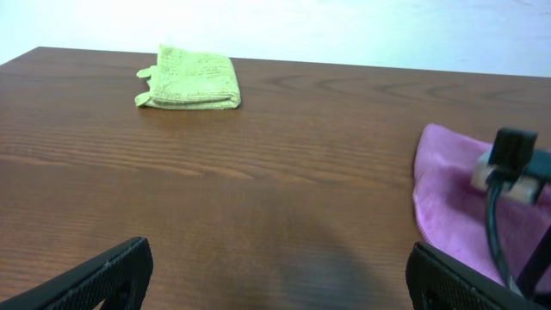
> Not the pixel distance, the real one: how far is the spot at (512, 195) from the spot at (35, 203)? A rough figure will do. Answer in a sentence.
The real-world distance between the spot at (512, 195) and the spot at (35, 203) is approximately 43 cm.
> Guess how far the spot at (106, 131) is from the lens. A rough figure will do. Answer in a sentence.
The photo places the spot at (106, 131) at a depth of 38 cm.
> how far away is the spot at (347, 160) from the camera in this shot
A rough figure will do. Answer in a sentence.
The spot at (347, 160) has a depth from the camera of 36 cm.
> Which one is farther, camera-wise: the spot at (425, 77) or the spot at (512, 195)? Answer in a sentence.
Between the spot at (425, 77) and the spot at (512, 195), the greater distance from the camera belongs to the spot at (425, 77).
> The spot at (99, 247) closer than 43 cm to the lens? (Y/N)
Y.
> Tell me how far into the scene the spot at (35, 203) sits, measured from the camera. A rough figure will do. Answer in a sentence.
The spot at (35, 203) lies at roughly 28 cm from the camera.
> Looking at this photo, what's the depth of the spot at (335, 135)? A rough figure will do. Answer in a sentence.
The estimated depth of the spot at (335, 135) from the camera is 40 cm.
